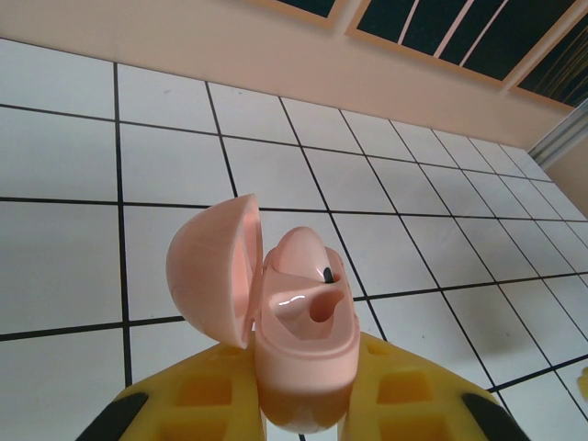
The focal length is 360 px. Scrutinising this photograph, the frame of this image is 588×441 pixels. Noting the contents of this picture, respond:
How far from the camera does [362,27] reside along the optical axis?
0.445 meters

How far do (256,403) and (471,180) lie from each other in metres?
0.597

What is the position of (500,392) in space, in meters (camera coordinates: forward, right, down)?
(0.323, 0.187, 0.153)

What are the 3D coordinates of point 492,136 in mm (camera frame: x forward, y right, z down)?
(711, 395, -170)

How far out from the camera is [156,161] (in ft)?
1.072

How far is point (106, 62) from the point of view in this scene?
383mm

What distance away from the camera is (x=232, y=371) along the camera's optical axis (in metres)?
0.070

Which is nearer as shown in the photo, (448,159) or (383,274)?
(383,274)

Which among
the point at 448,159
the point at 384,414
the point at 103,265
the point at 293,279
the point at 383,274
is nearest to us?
the point at 384,414

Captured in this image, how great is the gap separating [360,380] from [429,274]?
347 mm

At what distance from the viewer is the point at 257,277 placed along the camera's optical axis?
0.083 metres

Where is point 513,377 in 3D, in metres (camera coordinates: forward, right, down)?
(0.342, 0.210, 0.147)

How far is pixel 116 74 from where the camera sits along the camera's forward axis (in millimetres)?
377

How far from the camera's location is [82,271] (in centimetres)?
23.9

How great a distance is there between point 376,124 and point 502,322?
12.74 inches

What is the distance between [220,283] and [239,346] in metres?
0.014

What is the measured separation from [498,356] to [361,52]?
0.389 meters

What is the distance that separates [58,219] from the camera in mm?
255

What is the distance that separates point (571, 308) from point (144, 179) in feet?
1.731

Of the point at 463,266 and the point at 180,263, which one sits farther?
the point at 463,266

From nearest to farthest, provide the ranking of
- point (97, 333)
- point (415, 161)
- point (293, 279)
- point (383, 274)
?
point (293, 279) → point (97, 333) → point (383, 274) → point (415, 161)

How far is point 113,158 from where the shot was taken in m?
0.309
